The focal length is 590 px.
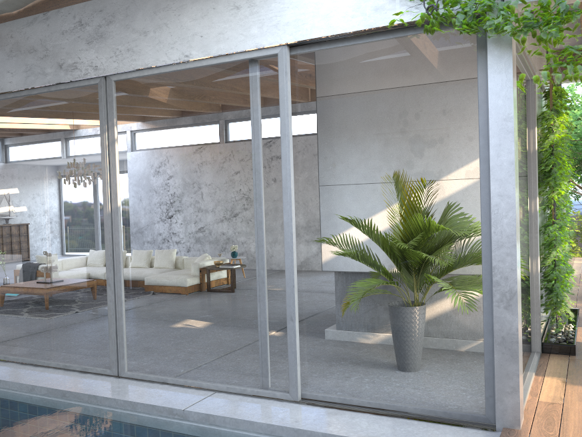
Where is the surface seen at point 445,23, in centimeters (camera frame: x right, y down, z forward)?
(105, -132, 401)

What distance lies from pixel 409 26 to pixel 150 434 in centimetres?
338

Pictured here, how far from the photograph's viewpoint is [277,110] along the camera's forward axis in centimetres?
453

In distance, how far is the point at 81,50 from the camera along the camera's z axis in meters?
5.40

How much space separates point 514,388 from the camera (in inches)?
151

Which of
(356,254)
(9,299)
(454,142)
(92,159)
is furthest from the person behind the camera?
(9,299)

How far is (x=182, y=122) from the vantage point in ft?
16.2

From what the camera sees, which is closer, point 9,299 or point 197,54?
point 197,54

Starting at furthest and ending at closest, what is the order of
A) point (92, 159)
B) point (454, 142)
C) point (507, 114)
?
point (92, 159) > point (454, 142) > point (507, 114)

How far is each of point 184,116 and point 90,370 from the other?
101 inches

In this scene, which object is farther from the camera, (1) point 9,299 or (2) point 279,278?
(1) point 9,299

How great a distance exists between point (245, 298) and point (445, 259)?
1612mm

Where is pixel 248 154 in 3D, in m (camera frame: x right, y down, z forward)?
(-0.34, -0.51, 4.66)

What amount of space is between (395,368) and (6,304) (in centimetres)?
409

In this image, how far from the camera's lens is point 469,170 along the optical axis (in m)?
3.99

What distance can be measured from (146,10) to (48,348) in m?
3.34

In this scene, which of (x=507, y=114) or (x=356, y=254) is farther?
(x=356, y=254)

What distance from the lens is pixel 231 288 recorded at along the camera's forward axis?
478 cm

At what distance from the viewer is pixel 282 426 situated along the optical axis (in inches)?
161

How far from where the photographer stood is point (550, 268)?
5.62m

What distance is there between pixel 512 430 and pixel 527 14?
257 centimetres

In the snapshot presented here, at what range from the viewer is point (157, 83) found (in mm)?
5038

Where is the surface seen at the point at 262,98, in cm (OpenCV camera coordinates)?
(-22, -93, 458)
